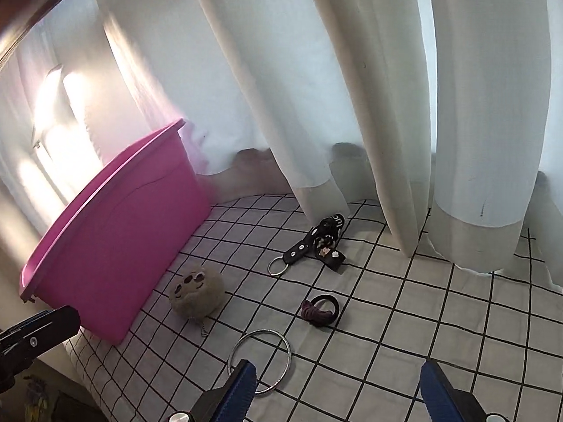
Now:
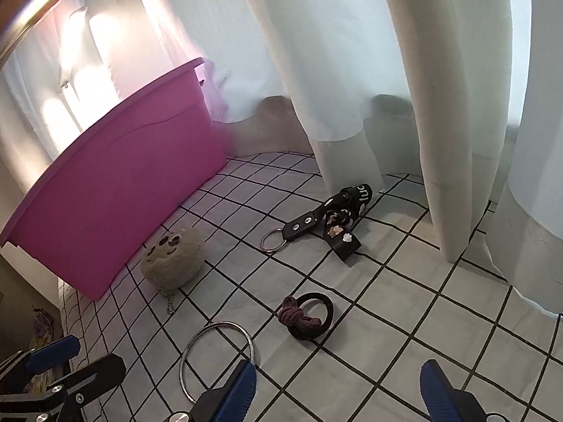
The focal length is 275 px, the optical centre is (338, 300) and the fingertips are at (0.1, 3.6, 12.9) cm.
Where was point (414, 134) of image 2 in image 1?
[367, 169]
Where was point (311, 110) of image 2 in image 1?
[295, 164]
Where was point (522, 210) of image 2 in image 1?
[443, 211]
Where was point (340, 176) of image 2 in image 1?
[319, 211]
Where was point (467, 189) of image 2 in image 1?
[411, 207]
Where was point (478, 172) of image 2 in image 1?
[417, 194]
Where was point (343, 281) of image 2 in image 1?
[339, 285]
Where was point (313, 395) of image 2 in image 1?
[338, 360]
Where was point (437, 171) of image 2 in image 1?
[390, 198]
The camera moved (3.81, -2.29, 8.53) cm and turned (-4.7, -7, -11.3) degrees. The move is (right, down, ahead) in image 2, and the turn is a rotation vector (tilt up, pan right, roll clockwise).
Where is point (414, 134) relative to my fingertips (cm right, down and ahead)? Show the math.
Match in image 1: (367, 169)
Lens distortion: too large to triangulate
Depth ≈ 22.5 cm
Right of the camera ≈ 7.4 cm
Down from the camera ≈ -16.2 cm
Offset = (right, down, depth) - fingertips = (7.4, -16.2, 22.5) - (0.1, 3.6, 12.9) = (7.3, -19.8, 9.6) cm
Between the fingers? no
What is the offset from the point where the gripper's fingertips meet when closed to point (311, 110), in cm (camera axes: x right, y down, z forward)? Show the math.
Match in image 1: (295, 164)
Lens distortion: large, but it mostly cancels out here
Without the rotation = (295, 164) rotated by (4.7, 7, 11.3) degrees = (358, 133)
Disparity in x = 358 - 311 = 47 px
Pixels from centre = 358 - 338 = 20 px
Depth = (focal length · move right - pixels from centre · move ahead) / disparity = (275 · 3.81 - 20 · 8.53) / 47 = (1047.75 - 170.6) / 47 = 877.15 / 47 = 18.7 cm
Right of the camera ≈ -2.3 cm
Down from the camera ≈ -15.8 cm
Offset = (right, down, depth) - fingertips = (-2.3, -15.8, 18.7) - (0.1, 3.6, 12.9) = (-2.4, -19.4, 5.8) cm
Between the fingers? no
